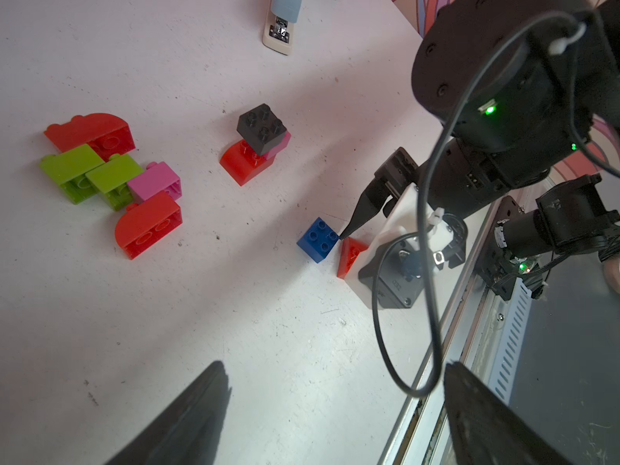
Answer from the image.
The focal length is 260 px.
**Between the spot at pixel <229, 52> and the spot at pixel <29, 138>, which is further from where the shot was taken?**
The spot at pixel <229, 52>

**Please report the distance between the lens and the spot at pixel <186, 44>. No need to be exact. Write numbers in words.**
Thirty-one centimetres

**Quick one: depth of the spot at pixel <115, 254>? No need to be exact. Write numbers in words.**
Twenty-two centimetres

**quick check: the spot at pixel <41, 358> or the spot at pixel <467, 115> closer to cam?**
The spot at pixel <467, 115>

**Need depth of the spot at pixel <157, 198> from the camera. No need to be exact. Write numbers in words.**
Twenty-one centimetres

